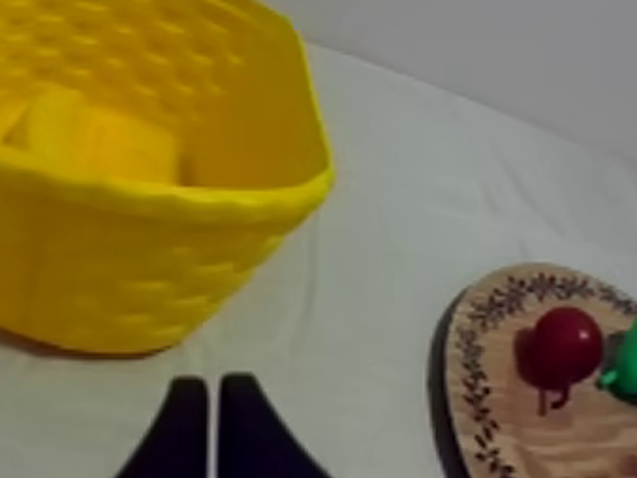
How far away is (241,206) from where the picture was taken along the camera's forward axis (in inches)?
11.16

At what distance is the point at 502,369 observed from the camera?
44.7 cm

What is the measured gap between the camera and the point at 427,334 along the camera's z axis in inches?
18.26

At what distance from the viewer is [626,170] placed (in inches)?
33.34

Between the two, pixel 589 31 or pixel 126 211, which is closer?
pixel 126 211

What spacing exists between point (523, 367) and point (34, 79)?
370 mm

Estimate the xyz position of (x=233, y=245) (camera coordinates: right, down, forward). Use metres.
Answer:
(-0.035, 0.003, 0.302)

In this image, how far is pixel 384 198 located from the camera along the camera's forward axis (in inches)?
22.32

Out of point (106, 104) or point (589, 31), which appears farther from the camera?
point (589, 31)

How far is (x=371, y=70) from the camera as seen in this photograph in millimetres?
729

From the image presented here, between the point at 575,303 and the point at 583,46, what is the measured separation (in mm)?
353

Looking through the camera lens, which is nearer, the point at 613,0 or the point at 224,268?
the point at 224,268

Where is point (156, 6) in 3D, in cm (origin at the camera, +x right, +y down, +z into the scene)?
(-10.0, -14.9, 44.1)

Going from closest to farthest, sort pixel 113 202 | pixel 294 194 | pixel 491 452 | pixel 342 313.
pixel 113 202 < pixel 294 194 < pixel 491 452 < pixel 342 313

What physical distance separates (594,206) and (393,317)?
0.371 metres

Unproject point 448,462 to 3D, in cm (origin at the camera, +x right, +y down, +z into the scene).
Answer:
(7.4, 12.1, 38.5)

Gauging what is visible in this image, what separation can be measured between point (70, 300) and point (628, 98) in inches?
28.35

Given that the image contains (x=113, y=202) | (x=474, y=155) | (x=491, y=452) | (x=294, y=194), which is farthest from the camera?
(x=474, y=155)

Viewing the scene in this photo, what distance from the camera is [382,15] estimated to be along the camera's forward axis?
71.0cm

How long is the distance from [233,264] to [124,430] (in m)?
0.093

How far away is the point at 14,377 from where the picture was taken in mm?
316

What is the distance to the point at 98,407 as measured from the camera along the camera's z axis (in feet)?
1.061

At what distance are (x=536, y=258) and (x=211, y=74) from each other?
31.1cm
